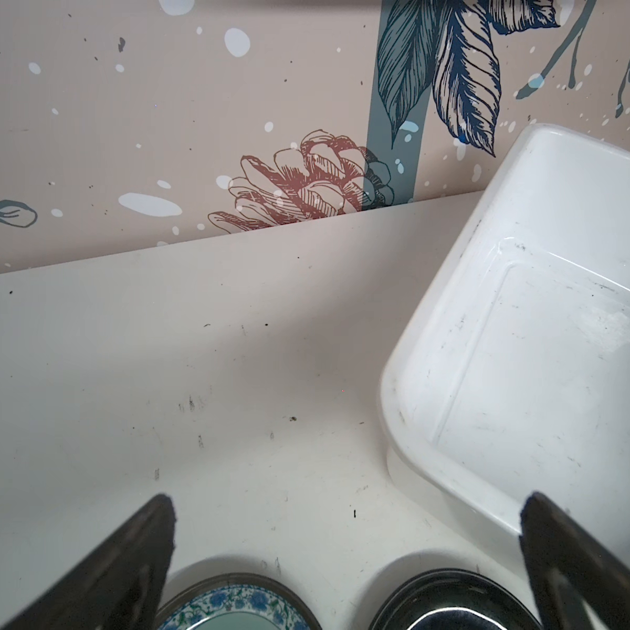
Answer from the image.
Operator: For the teal plate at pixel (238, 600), what's the left/right correction for the gripper, in centimetres?
Robot: left 7.5 cm
Operator: To aim straight at the teal plate, how far up or down in the gripper's frame should the gripper travel, in centimetres?
Robot: down 20.0 cm
Operator: How far forward is the teal plate, measured from the fingertips along where the gripper points, in centimetres?
Robot: 7.7 cm
